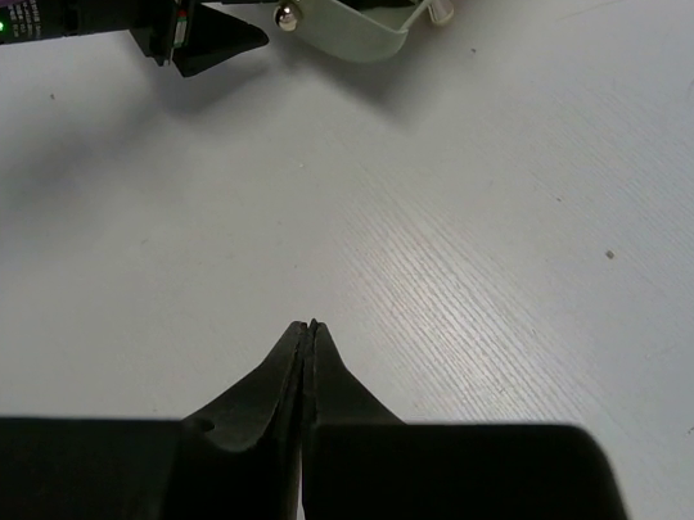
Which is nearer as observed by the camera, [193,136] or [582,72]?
[582,72]

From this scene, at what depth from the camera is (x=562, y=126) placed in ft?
1.35

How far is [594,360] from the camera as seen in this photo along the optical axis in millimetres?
357

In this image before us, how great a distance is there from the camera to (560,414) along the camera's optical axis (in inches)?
13.75

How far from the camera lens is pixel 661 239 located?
375 millimetres

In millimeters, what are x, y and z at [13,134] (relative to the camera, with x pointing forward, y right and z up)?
(493, -334, 126)

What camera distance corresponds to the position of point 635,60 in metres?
0.42

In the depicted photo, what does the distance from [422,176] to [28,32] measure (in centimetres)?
29.2

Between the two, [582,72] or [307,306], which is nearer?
[307,306]

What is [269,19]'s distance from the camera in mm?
485

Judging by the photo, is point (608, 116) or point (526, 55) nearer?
point (608, 116)

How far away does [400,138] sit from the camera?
0.43 metres

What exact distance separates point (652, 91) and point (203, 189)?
0.38 m

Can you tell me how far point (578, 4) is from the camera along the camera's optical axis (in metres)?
0.44

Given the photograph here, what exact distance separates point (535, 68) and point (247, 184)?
262 millimetres

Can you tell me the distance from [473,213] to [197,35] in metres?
0.26

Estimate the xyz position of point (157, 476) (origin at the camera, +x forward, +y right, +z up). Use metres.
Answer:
(0.030, -0.012, -0.014)

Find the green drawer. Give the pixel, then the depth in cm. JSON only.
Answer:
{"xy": [355, 27], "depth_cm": 37.6}
